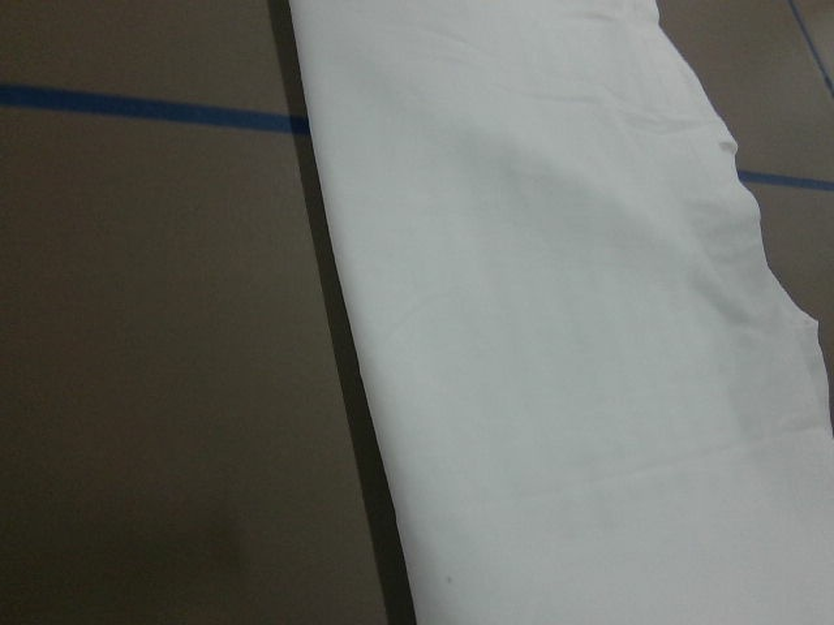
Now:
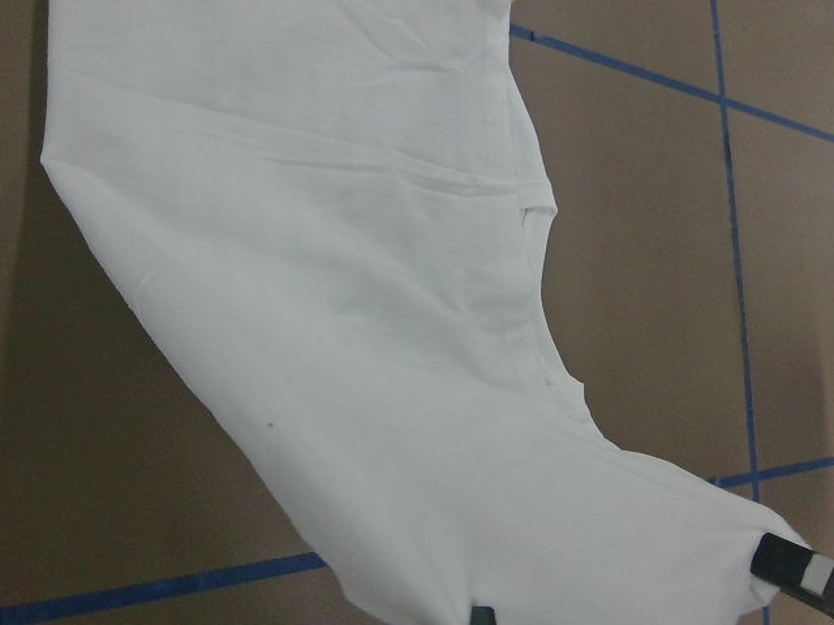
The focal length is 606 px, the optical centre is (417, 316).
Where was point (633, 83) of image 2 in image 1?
[797, 201]
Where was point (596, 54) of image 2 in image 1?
[760, 179]
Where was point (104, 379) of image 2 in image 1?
out of view
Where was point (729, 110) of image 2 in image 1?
out of view
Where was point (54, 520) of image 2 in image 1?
out of view
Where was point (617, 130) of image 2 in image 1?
[801, 255]
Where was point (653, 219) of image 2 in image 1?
out of view
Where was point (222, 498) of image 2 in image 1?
out of view
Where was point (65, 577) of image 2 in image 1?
out of view
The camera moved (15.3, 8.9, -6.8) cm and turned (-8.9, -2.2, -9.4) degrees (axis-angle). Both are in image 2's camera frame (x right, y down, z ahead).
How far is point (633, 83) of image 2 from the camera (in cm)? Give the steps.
In image 1: (797, 201)
Lens distortion: small
Without the rotation = (797, 201) rotated by (8.9, 2.2, 9.4) degrees = (867, 167)
Shift in x = 867 - 633 = 234 px
Pixels from centre = 867 - 417 = 450 px
Depth = (focal length × move right - pixels from centre × move ahead) / shift = (606 × 15.3 - 450 × (-6.8)) / 234 = (9271.8 - (-3060)) / 234 = 12331.8 / 234 = 52.7 cm
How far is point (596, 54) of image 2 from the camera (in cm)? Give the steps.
In image 1: (760, 179)
Lens distortion: small
Without the rotation = (760, 179) rotated by (8.9, 2.2, 9.4) degrees = (834, 137)
Shift in x = 834 - 596 = 238 px
Pixels from centre = 834 - 417 = 417 px
Depth = (focal length × move right - pixels from centre × move ahead) / shift = (606 × 15.3 - 417 × (-6.8)) / 238 = (9271.8 - (-2835.6)) / 238 = 12107.4 / 238 = 50.9 cm
